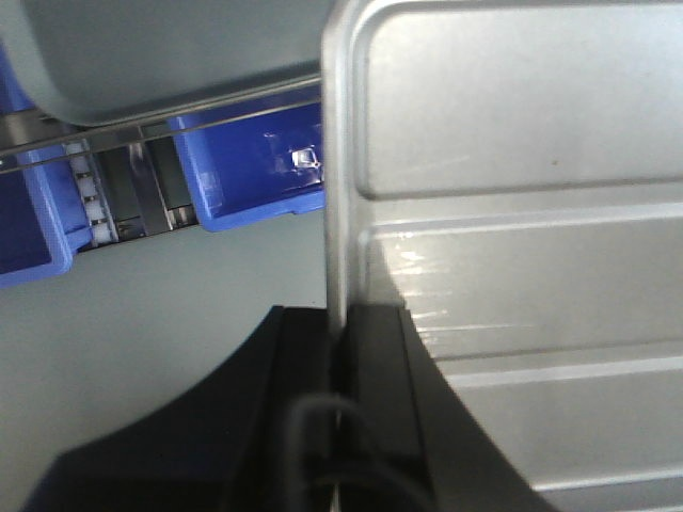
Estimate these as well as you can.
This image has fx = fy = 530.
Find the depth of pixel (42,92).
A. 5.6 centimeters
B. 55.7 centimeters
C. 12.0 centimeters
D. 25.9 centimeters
D
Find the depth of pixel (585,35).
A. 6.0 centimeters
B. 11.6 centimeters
B
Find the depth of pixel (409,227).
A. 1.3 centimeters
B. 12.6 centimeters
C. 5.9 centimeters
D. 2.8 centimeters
B
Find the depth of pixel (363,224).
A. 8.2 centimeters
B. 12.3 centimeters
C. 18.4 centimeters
B
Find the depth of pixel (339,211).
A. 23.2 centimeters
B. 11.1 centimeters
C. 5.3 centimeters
B
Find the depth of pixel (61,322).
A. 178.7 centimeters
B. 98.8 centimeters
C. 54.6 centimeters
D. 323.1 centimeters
B
